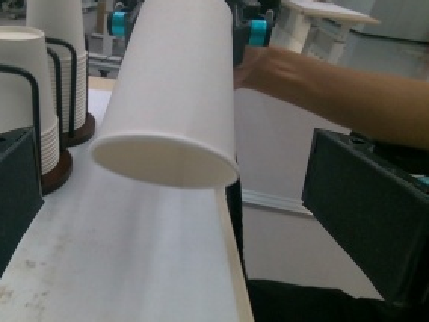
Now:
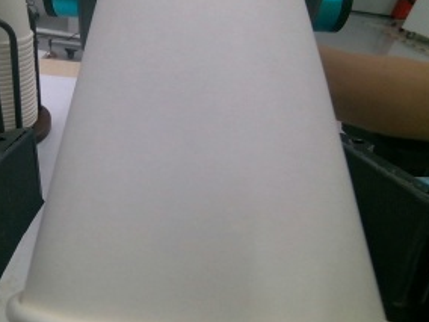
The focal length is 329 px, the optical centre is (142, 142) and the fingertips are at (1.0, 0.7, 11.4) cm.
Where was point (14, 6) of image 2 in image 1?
[75, 31]
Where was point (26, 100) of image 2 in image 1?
[78, 105]
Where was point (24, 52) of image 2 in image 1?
[80, 67]
